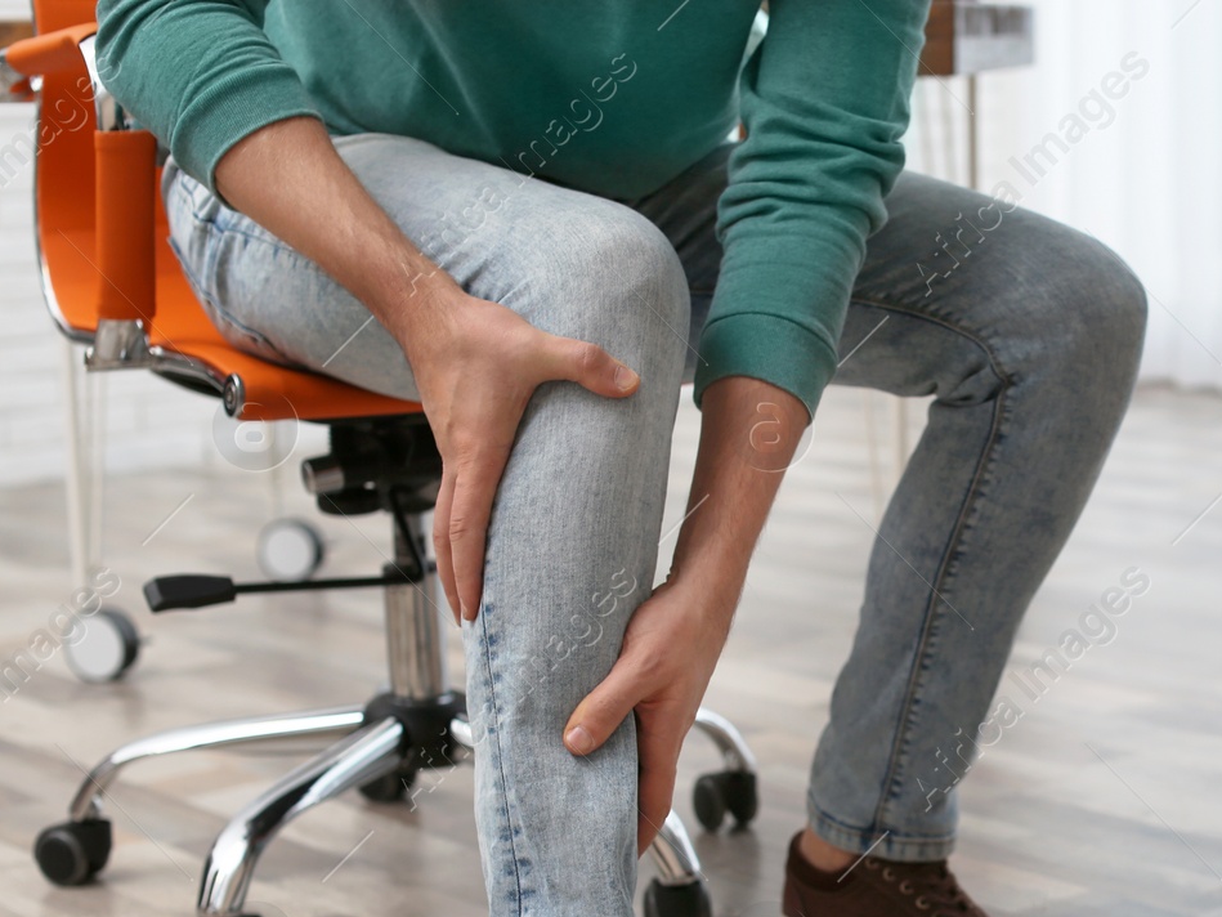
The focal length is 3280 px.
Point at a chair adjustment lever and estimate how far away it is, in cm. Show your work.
Location: (231, 587)
Opposite edges: (142, 594), (434, 569)
Apparent size = sqrt((434 - 142)**2 + (594 - 569)**2) = 293 px
Physical size ~ 24.9 cm
Distance = focal length * physical size / apparent size = 3280 * 24.9 / 293 = 278.7 cm
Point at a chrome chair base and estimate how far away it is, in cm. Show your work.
Location: (362, 732)
Opposite edges: (84, 782), (733, 725)
Apparent size = sqrt((733 - 84)**2 + (782 - 725)**2) = 651 px
Physical size ~ 54.6 cm
Distance = focal length * physical size / apparent size = 3280 * 54.6 / 651 = 275.1 cm
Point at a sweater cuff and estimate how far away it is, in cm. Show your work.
Location: (764, 357)
Opposite edges: (699, 347), (833, 365)
Apparent size = sqrt((833 - 699)**2 + (365 - 347)**2) = 135 px
Physical size ~ 9.0 cm
Distance = focal length * physical size / apparent size = 3280 * 9.0 / 135 = 218.7 cm
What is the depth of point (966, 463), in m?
2.45
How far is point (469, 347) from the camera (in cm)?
205.0
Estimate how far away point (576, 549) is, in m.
2.04
